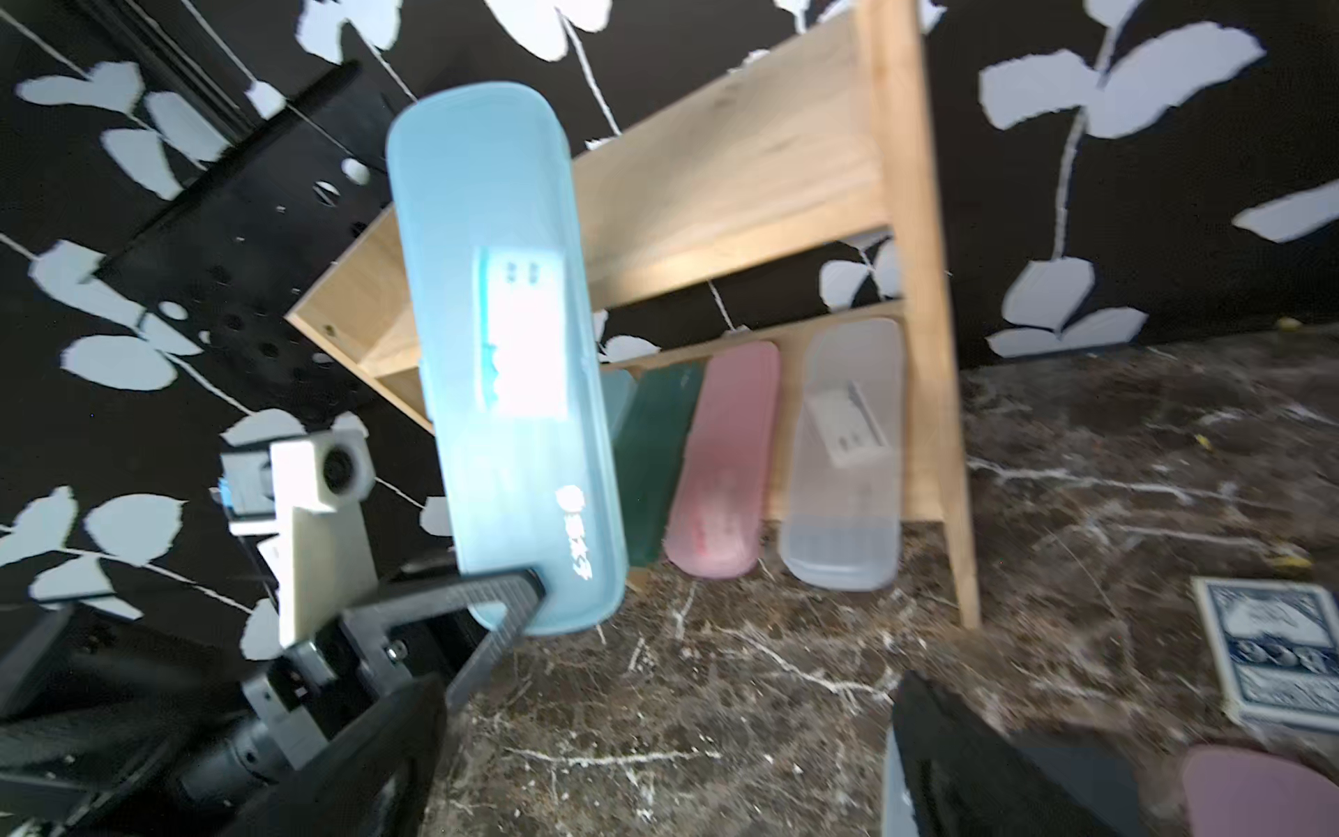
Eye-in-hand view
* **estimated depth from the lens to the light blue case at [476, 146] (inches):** 7
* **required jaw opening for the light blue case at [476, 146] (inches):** 3
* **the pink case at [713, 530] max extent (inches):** 8
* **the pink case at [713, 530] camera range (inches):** 14
